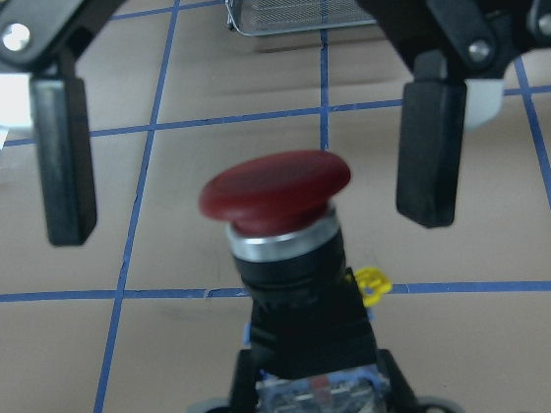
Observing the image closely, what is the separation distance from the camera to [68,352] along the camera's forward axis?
50.9cm

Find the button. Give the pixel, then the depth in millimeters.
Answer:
(276, 184), 110 millimeters

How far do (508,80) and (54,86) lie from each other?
580 mm

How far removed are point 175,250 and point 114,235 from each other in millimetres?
87

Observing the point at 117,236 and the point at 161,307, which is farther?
the point at 117,236

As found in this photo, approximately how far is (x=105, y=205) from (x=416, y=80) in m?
0.536

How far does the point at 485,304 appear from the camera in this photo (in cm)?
44.3

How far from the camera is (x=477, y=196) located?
0.495m

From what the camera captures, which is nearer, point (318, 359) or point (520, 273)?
point (318, 359)

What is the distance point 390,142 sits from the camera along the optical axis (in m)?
0.547

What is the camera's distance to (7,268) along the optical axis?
57.6 cm

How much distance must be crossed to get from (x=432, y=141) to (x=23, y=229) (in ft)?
2.001

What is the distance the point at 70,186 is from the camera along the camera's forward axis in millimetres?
101

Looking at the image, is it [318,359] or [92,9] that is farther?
[318,359]

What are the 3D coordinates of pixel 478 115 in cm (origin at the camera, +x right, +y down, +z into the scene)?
(5.1, -2.3, 11.5)

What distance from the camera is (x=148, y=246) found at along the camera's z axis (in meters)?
0.549

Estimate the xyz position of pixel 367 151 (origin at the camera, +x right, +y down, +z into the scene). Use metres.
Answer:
(0.111, -0.066, 0.546)

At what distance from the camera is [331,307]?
132 millimetres
